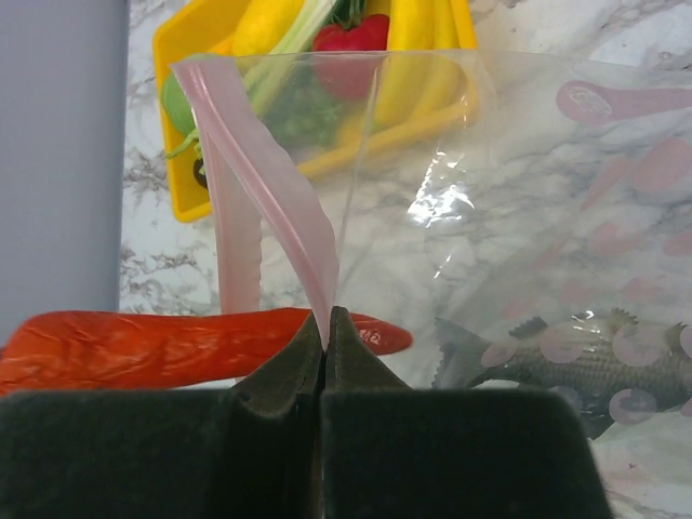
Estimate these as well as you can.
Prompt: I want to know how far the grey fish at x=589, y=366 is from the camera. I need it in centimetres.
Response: 30.4

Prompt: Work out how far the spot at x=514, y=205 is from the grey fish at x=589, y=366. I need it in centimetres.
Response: 13.4

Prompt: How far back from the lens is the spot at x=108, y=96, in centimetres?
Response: 69.6

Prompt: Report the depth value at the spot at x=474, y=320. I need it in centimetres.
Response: 34.2

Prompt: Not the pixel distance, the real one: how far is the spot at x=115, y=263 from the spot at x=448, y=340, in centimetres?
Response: 61.1

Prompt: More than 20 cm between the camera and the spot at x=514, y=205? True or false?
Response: True

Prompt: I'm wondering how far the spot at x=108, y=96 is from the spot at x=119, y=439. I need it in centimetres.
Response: 81.8

